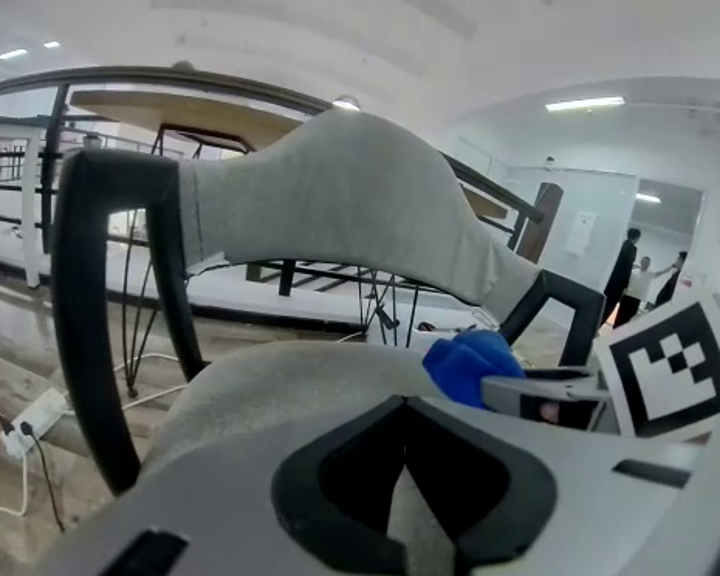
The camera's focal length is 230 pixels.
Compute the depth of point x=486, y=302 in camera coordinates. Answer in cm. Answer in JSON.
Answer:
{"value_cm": 36.7}
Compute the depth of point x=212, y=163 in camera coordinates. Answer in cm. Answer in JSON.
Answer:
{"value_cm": 20.3}
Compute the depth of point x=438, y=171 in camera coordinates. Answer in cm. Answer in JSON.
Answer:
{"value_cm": 38.6}
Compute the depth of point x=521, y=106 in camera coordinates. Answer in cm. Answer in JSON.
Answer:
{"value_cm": 168.2}
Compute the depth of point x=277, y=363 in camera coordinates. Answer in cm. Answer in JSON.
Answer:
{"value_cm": 26.2}
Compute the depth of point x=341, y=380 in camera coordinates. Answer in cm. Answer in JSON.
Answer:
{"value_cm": 25.8}
